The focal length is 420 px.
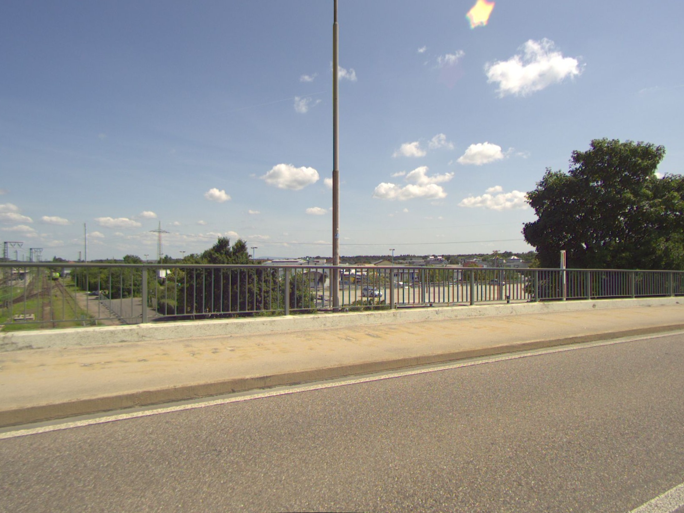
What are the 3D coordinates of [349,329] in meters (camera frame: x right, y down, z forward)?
(0.12, 1.27, 7.63)

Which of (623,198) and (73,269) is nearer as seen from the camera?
(73,269)

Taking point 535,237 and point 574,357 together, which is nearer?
point 574,357

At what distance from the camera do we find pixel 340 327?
25.6ft

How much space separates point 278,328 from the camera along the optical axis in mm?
7444

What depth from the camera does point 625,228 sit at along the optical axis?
24.0m

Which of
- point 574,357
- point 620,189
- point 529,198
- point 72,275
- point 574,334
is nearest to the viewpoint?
point 72,275

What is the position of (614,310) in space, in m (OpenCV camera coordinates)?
(7.32, 1.39, 11.67)

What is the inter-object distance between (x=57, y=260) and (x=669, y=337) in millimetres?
10883

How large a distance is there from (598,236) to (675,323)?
46.0 ft

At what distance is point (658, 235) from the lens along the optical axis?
66.9 feet

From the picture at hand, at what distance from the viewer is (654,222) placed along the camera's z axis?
22.8m

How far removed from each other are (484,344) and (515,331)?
1.42 metres

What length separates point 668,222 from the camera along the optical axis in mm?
22717

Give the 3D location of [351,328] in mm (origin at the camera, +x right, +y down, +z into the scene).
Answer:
(163, 1250, 7657)

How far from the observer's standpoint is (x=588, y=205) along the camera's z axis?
23725mm

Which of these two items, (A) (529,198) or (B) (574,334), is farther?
(A) (529,198)

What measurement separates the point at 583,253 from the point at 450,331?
60.3 ft

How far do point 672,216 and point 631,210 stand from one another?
2360mm

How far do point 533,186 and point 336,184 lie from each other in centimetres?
2091

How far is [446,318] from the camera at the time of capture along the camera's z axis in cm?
920

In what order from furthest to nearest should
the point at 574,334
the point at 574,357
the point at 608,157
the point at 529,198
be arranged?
the point at 529,198 → the point at 608,157 → the point at 574,334 → the point at 574,357

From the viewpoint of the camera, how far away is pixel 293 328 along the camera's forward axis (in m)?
7.64
